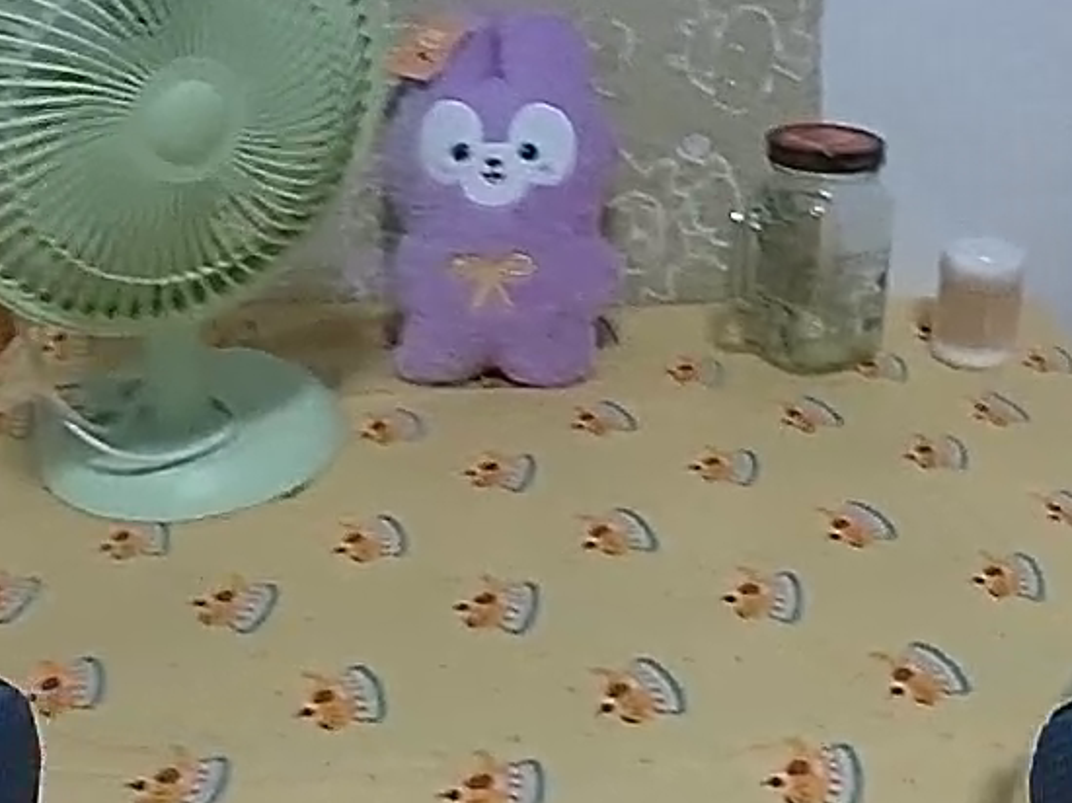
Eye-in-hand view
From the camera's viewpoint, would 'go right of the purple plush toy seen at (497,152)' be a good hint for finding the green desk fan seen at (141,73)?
no

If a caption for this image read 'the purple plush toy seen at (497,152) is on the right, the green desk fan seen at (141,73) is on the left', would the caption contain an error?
no

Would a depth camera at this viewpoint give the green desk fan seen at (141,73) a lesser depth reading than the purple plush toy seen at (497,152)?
yes

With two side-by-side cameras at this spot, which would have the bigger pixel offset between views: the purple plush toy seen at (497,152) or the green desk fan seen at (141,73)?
the green desk fan

